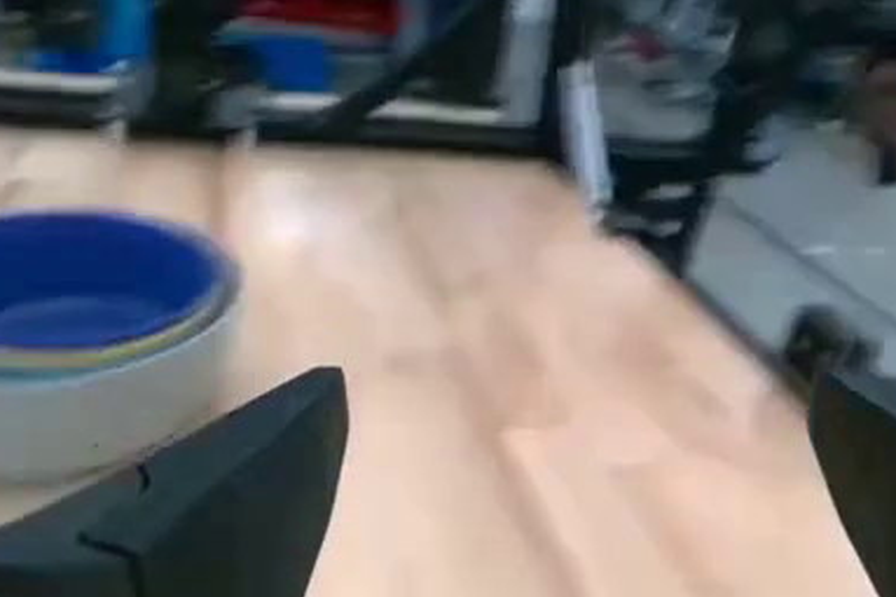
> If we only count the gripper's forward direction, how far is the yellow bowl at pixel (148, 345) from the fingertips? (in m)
0.177 m
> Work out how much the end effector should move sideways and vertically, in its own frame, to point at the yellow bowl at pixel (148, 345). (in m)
Left 0.158 m / down 0.074 m
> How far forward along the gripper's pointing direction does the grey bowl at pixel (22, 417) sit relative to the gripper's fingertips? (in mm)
141 mm
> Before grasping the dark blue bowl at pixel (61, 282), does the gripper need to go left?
Yes
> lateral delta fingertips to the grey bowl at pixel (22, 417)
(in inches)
Left 7.5 in
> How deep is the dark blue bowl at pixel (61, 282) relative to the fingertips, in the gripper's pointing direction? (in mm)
251 mm
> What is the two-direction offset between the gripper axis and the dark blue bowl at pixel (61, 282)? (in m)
Left 0.236 m / down 0.074 m
